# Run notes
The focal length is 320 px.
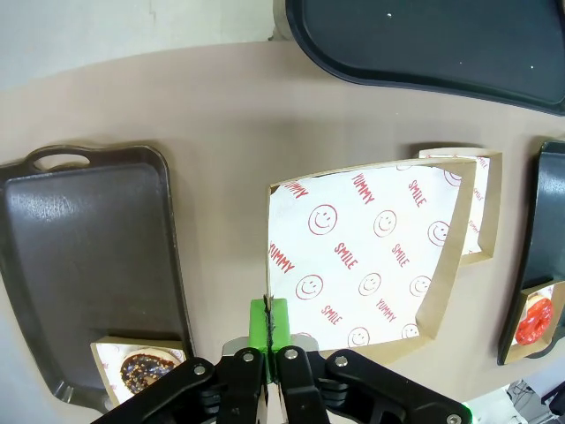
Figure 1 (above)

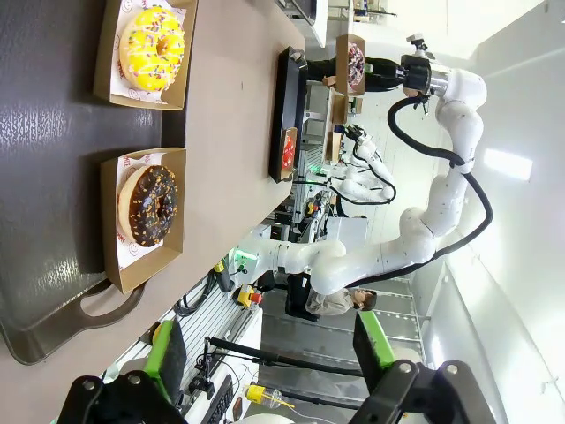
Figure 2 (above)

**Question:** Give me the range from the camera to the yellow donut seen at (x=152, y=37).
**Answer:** 26.2 centimeters

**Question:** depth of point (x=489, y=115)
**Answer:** 279.0 centimeters

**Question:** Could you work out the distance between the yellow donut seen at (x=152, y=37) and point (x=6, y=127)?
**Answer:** 16.3 centimeters

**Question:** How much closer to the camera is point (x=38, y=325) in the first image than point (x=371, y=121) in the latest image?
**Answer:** 361.5 centimeters

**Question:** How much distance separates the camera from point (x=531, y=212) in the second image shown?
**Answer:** 196.6 centimeters

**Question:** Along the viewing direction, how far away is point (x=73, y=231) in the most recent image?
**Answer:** 26.2 centimeters

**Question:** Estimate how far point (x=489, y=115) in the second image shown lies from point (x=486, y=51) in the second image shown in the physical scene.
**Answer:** 84.1 centimeters

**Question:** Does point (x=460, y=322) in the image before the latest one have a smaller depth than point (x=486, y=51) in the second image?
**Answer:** yep

